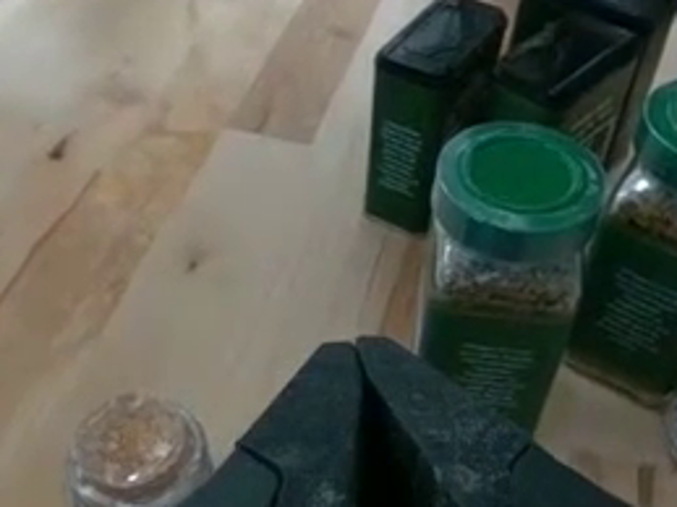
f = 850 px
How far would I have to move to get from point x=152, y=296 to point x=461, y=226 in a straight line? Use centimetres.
approximately 15.5 cm
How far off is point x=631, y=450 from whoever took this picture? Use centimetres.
approximately 29.8 cm
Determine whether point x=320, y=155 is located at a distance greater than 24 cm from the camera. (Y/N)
Y
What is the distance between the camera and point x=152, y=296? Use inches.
approximately 13.3 in
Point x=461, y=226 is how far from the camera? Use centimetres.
approximately 22.8 cm
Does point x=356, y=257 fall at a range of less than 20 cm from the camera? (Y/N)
N
